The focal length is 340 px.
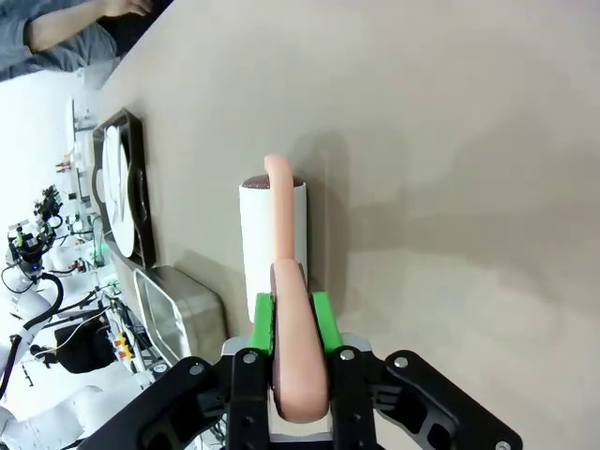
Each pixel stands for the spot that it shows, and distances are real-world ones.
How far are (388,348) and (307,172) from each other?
0.429 ft

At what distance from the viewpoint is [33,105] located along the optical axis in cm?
290.3

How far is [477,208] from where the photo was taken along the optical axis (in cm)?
14.9

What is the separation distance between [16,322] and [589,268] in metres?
1.134

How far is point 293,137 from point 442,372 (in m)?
0.184

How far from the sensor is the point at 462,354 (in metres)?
0.168

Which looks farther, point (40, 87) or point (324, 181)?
point (40, 87)

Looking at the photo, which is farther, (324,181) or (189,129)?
(189,129)

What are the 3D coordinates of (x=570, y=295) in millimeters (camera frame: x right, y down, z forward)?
(124, 30, 119)

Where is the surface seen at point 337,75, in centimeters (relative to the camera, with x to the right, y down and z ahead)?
(2.2, -9.6, 19.3)

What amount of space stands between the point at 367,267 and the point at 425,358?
68mm

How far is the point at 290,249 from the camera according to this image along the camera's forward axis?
0.587 ft

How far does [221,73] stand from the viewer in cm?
28.4

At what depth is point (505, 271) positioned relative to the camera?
14.3cm

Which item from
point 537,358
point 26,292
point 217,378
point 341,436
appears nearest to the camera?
point 341,436

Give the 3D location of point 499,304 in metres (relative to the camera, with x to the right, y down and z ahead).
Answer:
(0.100, 0.037, 0.149)

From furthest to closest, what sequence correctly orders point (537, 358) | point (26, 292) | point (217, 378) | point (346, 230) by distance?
point (26, 292) → point (346, 230) → point (537, 358) → point (217, 378)

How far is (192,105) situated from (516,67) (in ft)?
1.023

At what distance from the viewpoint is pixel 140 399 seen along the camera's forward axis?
8.2 centimetres

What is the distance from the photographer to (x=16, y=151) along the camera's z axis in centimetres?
284.1

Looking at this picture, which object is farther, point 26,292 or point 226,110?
point 26,292

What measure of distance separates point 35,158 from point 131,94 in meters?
3.873

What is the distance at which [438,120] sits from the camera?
0.154 m
